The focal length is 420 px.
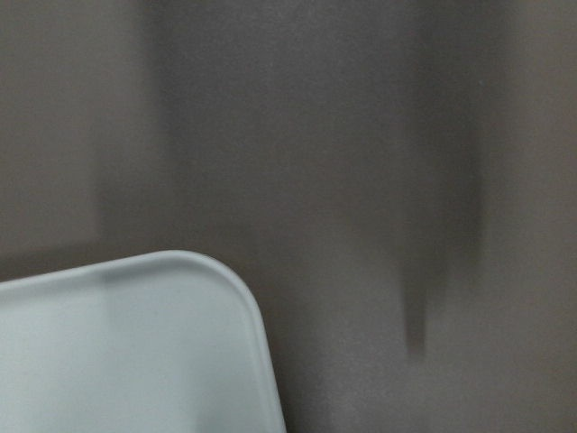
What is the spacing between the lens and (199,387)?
7.27 inches

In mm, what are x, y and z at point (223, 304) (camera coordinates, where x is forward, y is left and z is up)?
(179, 29, -38)

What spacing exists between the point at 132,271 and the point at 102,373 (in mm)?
49

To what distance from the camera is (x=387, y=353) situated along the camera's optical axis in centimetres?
18.4

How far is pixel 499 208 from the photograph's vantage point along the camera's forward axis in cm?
17.5

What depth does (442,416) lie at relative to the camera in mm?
187

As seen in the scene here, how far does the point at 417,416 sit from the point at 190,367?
104 mm

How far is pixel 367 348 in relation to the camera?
18.4 cm

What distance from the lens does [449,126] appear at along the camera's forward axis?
0.171 metres

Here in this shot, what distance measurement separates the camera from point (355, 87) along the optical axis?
0.169 metres

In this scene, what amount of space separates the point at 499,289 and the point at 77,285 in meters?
0.182

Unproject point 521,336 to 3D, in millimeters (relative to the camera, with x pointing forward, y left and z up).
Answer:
(182, -101, -53)

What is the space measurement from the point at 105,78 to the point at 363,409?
0.181m

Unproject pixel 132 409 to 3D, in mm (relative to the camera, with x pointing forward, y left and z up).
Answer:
(187, 70, -87)

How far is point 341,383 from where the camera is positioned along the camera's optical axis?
0.611 feet

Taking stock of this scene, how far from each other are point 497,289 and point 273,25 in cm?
14.5

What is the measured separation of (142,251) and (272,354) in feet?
0.238

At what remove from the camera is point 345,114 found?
17.1 cm
